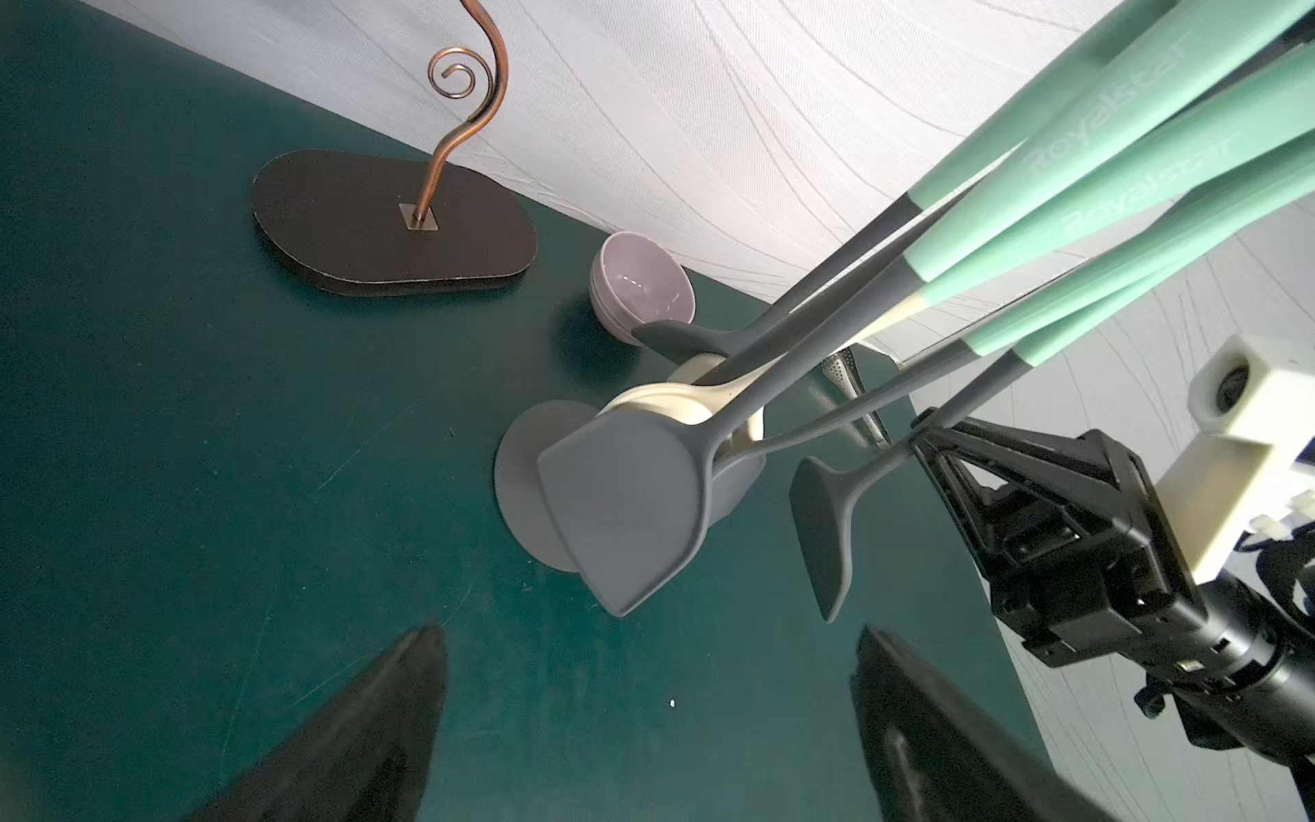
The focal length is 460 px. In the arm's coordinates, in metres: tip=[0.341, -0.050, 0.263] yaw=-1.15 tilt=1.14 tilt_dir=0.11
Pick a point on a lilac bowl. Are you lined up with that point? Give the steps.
Lilac bowl: at (641, 289)
Where the gripper would land, going straight down: (412, 698)
Offset right in the image ≈ 0.133 m
Offset up in the image ≈ 0.354 m
Image right, in the arm's axes = (cos(yaw), sin(yaw)) = (cos(-1.15), sin(-1.15)) = (0.408, -0.913)
Image up, in the arm's axes = (-sin(yaw), cos(yaw)) = (0.913, 0.408)
Move = offset right · image right + offset up · image up = 0.133 · (0.408, -0.913) + 0.354 · (0.913, 0.408) = (0.377, 0.023) m
Target = tip + move = (0.341, -0.050) + (0.377, 0.023) = (0.718, -0.027) m
Distance to move = √(0.377² + 0.023²) = 0.378 m
Lined up (within 0.02 m)? 0.378 ≥ 0.02, so no
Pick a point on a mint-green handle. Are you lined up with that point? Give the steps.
Mint-green handle: at (1084, 132)
Where the gripper would land, going straight down: (412, 698)
Offset right in the image ≈ 0.055 m
Offset up in the image ≈ 0.094 m
Image right, in the arm's axes = (cos(yaw), sin(yaw)) = (cos(-1.15), sin(-1.15)) = (0.408, -0.913)
Image up, in the arm's axes = (-sin(yaw), cos(yaw)) = (0.913, 0.408)
Move = offset right · image right + offset up · image up = 0.055 · (0.408, -0.913) + 0.094 · (0.913, 0.408) = (0.108, -0.012) m
Target = tip + move = (0.341, -0.050) + (0.108, -0.012) = (0.449, -0.062) m
Distance to move = √(0.108² + (-0.012)²) = 0.109 m
Lined up (within 0.02 m)? 0.109 ≥ 0.02, so no
